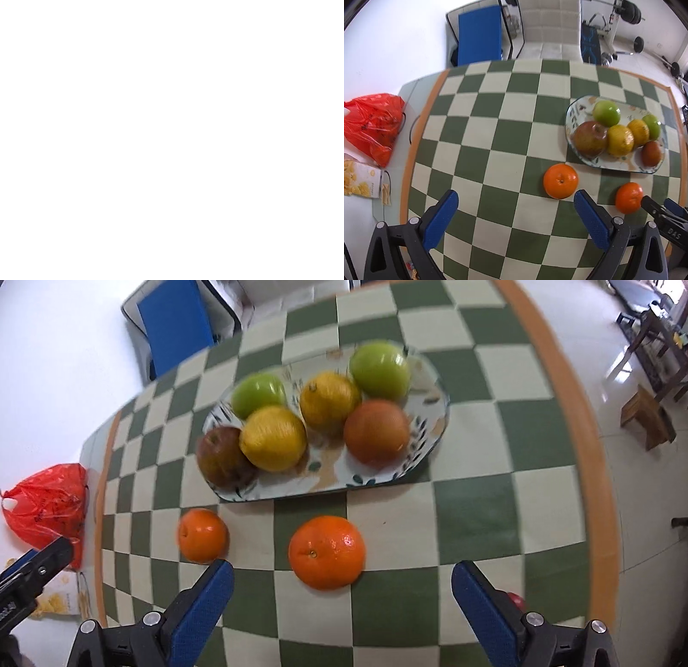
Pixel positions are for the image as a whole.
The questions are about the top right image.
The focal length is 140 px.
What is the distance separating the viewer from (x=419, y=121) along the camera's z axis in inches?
15.11

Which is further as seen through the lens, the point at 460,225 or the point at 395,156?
the point at 395,156

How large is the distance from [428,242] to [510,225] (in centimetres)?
22.5

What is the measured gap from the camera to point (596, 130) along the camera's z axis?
0.209 metres

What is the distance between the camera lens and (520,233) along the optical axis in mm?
234

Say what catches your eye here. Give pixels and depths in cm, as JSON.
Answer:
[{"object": "checkered worktop", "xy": [491, 135], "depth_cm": 31.3}]

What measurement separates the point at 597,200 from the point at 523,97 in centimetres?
28.3

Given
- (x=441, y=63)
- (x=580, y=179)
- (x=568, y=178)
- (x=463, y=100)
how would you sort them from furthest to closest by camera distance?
(x=441, y=63) > (x=463, y=100) > (x=580, y=179) > (x=568, y=178)

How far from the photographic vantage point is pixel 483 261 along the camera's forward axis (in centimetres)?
22.2

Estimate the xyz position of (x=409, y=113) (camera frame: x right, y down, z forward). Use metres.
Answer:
(-0.406, -0.106, 0.418)

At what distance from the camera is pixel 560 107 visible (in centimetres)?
30.4

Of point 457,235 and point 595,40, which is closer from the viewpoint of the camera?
point 457,235

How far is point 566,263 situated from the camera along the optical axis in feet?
0.631

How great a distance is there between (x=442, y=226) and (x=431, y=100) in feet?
1.479

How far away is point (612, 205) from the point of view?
0.214 m

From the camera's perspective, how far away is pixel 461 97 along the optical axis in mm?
372

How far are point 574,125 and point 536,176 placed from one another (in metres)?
0.128

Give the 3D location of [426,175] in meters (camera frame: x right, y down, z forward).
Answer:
(-0.242, 0.091, 0.316)
